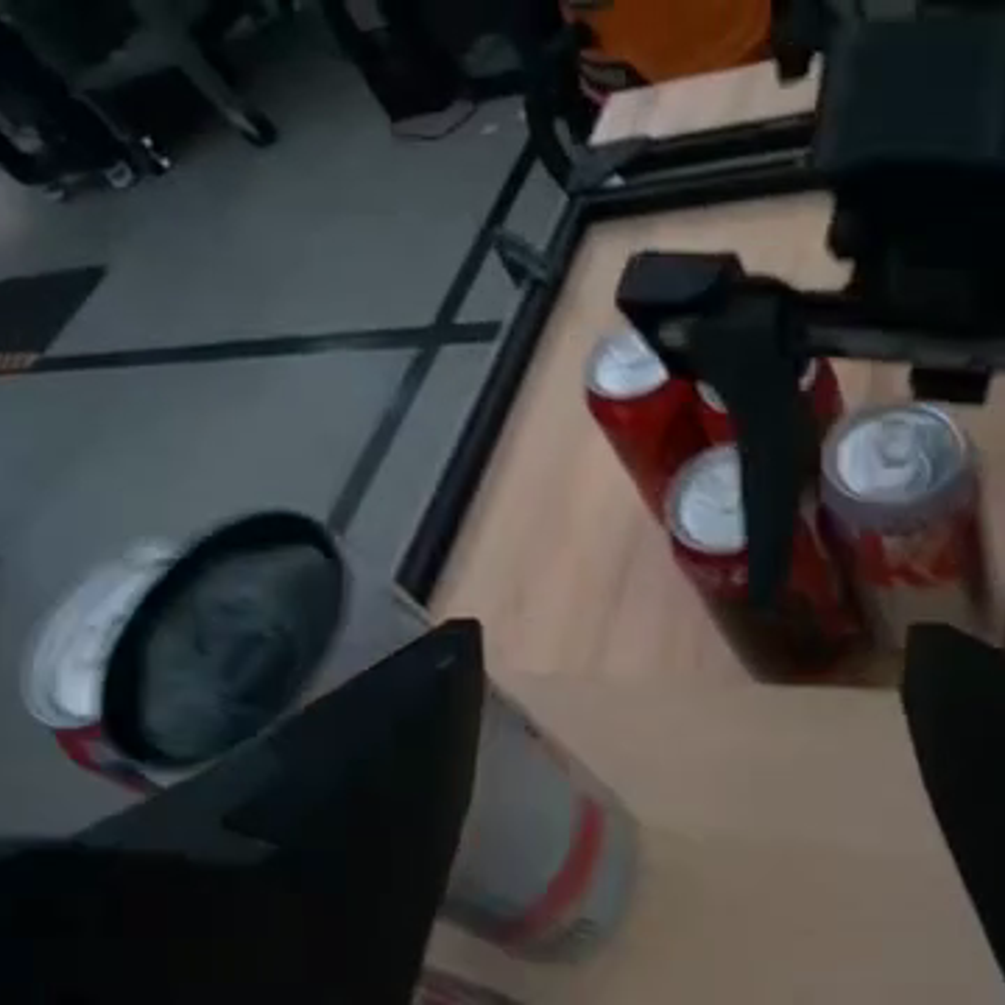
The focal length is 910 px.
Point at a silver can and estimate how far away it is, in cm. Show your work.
Pixel: (897, 464)
Endpoints: (831, 534), (980, 514)
Span in the image = sqrt((980 - 831)^2 + (534 - 514)^2) = 150 px
True span ≈ 5.7 cm
Distance = focal length * true span / span in the image = 910 * 5.7 / 150 = 34.6 cm
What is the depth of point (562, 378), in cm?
64.1
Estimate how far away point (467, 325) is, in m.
2.271
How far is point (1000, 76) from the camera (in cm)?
19.0
